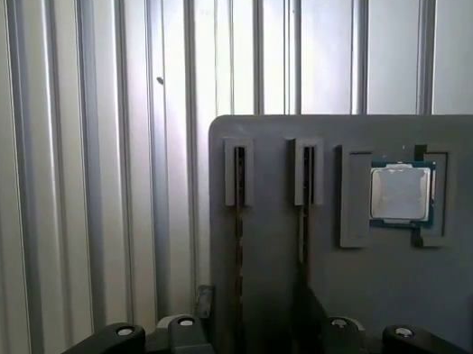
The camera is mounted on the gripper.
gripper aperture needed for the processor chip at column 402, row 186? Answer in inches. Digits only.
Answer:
1.3
